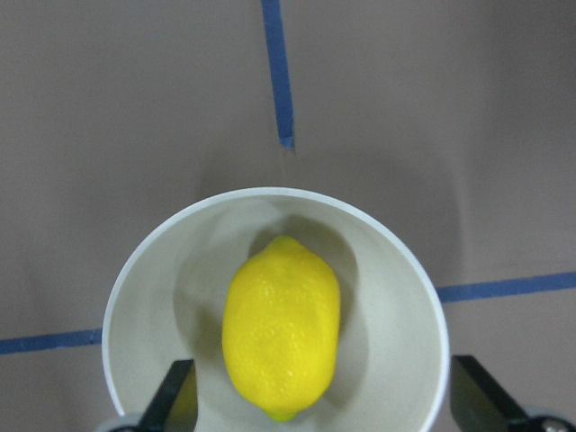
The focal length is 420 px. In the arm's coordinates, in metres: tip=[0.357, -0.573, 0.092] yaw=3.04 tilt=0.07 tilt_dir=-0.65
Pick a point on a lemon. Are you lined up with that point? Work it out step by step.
Lemon: at (281, 337)
Going straight down, the gripper lands at: (319, 335)
Offset right in the image ≈ -0.018 m
Offset up in the image ≈ -0.001 m
Image right, in the arm's axes = (cos(yaw), sin(yaw)) = (cos(3.04), sin(3.04)) = (-0.995, 0.101)
Image up, in the arm's axes = (-sin(yaw), cos(yaw)) = (-0.101, -0.995)
Move = offset right × image right + offset up × image up = -0.018 × (-0.995, 0.101) + (-0.001) × (-0.101, -0.995) = (0.018, -0.001) m
Goal = tip + move = (0.357, -0.573) + (0.018, -0.001) = (0.375, -0.574) m
Distance to move = √(0.018² + (-0.001)²) = 0.018 m
Lined up (within 0.02 m)? 0.018 < 0.02, so yes
